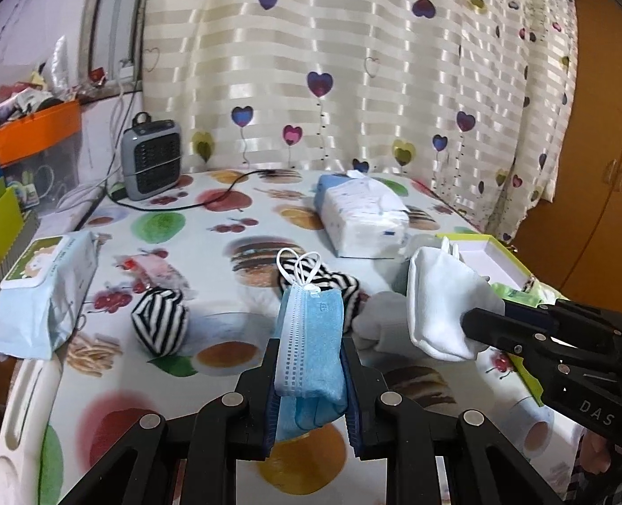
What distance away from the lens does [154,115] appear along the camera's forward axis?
0.431 m

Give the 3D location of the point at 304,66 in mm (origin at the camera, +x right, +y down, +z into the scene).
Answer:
(-12, -416, 507)

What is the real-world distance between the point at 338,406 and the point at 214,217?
35.6 cm

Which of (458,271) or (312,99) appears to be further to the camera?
(312,99)

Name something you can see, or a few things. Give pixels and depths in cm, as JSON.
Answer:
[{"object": "small heater", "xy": [151, 161], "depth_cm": 38.6}, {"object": "folded blue mask", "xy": [311, 342], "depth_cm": 10.3}, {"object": "table", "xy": [202, 240], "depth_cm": 33.8}]

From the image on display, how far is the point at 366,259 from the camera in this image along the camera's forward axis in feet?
1.146

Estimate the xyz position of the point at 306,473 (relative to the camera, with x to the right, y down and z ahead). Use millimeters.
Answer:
(-2, 146, 139)

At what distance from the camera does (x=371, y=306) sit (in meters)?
0.223

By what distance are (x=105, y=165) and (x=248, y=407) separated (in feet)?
2.264

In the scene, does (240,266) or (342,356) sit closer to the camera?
(342,356)

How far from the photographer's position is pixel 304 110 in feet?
1.870

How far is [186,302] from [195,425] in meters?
0.208

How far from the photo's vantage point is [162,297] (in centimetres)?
21.4

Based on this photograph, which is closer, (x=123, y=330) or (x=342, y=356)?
(x=342, y=356)

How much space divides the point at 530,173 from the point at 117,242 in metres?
1.188

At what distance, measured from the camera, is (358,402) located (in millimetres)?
73

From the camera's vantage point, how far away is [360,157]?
2.154ft

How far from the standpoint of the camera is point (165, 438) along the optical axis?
5.6 cm
